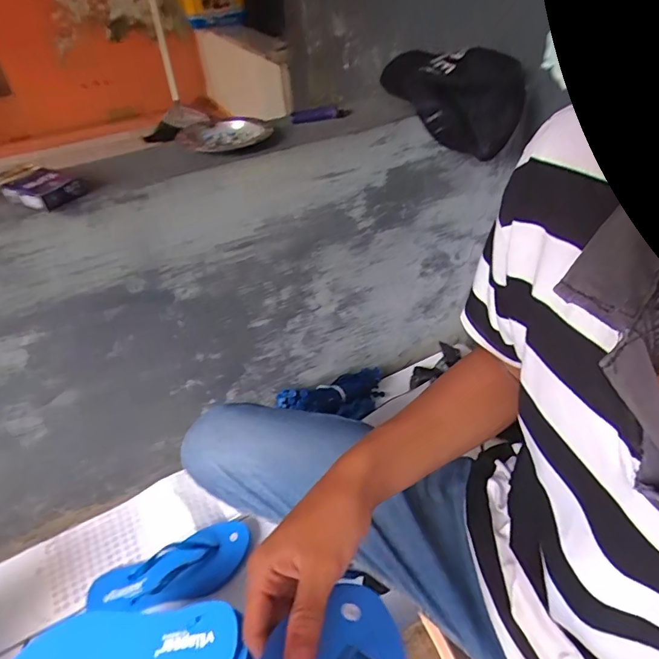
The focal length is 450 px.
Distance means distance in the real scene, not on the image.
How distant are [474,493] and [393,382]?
0.45 meters

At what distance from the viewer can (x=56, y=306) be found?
531mm

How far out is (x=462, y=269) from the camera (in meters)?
0.86

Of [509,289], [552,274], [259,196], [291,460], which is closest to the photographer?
[552,274]

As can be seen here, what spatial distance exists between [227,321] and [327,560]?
0.44 m

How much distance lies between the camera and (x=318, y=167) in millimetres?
590

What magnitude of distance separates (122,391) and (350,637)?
487mm

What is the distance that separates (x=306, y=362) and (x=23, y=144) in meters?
1.68

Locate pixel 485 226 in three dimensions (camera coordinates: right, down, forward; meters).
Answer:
(0.283, -0.188, 0.817)

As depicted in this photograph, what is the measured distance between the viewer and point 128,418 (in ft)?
2.23

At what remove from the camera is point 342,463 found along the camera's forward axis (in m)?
0.35

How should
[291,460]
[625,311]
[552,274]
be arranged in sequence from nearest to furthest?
1. [625,311]
2. [552,274]
3. [291,460]

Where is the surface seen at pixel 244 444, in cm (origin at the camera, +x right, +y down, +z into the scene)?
(-9.7, 13.1, 51.1)

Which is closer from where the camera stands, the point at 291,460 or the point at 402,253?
the point at 291,460

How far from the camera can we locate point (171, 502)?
0.75 meters

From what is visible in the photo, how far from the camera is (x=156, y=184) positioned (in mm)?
509

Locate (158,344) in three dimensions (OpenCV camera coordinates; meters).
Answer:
(-0.242, 0.021, 0.634)

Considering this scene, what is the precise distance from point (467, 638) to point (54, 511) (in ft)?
2.07

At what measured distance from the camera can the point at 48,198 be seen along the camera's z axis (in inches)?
17.90

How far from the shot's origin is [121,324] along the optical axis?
585mm

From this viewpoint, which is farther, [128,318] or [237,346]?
[237,346]

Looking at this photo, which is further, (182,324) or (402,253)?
(402,253)

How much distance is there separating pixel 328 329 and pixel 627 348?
0.62 metres
